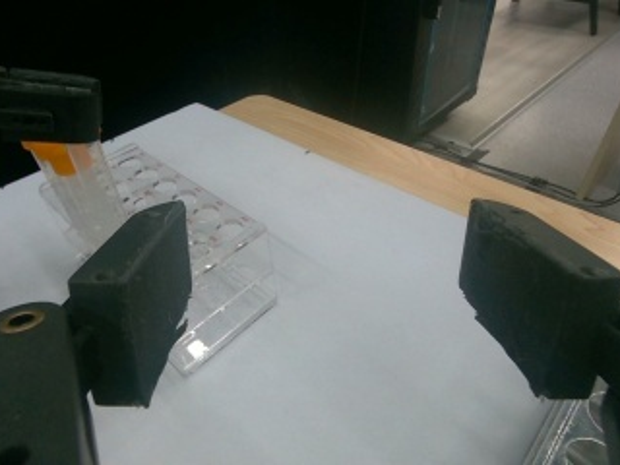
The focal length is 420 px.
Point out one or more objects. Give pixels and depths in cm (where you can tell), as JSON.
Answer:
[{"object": "tube", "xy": [76, 185], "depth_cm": 24.2}, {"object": "clear rack", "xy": [210, 254]}]

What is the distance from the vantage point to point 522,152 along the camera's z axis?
1727mm

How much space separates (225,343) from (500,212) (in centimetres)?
21.8

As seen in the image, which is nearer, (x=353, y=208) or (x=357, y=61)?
(x=353, y=208)

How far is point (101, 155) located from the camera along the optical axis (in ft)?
0.79

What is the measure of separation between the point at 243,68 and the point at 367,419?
143.0 cm

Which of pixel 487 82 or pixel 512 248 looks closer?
pixel 512 248

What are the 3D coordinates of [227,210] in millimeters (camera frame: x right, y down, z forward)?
(-52, -14, 265)

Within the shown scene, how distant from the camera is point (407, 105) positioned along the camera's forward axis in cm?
146.9

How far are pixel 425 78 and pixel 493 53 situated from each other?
138.5 cm

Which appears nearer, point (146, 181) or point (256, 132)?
point (146, 181)

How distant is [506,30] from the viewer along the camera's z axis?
290.0 centimetres

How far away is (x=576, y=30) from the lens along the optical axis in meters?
2.86

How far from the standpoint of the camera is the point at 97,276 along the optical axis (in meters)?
0.07

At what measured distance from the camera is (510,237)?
0.08 metres

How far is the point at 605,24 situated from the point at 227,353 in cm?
368.6

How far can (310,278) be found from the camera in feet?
1.03

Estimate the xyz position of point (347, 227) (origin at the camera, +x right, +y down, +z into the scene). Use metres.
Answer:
(0.031, -0.004, 0.356)
